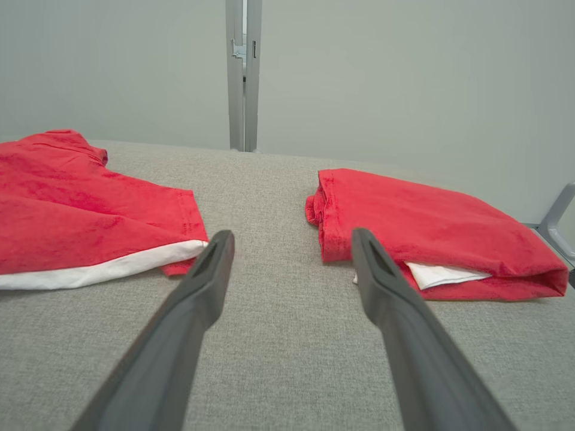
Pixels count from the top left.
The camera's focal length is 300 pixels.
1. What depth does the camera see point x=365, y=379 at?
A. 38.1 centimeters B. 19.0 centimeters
B.
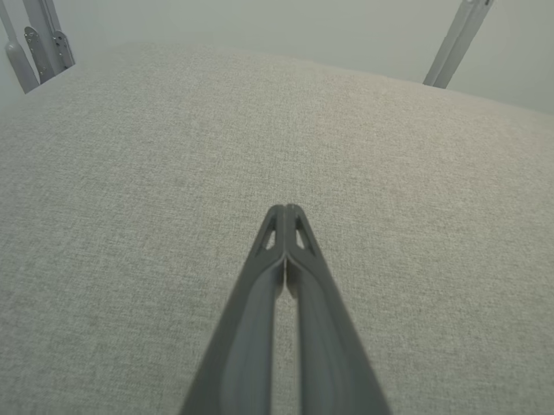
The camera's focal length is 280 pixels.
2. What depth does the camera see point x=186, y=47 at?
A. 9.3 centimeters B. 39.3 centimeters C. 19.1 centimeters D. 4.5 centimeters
B.
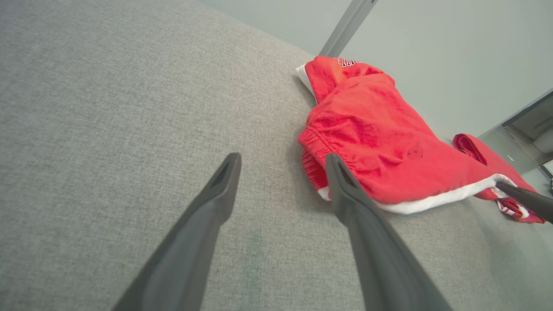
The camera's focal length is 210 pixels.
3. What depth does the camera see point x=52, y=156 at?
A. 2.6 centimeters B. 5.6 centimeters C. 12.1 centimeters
C.
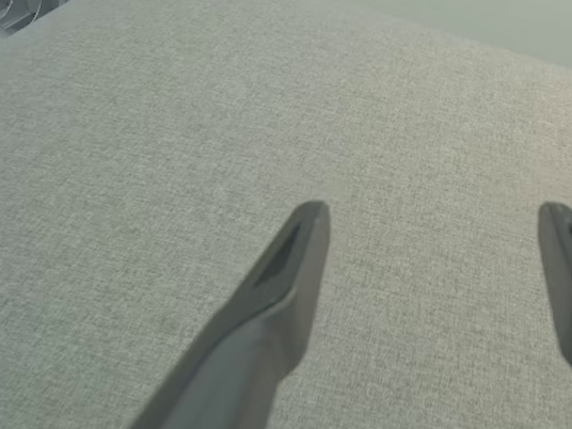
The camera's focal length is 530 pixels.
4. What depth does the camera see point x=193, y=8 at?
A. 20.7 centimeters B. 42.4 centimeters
B.
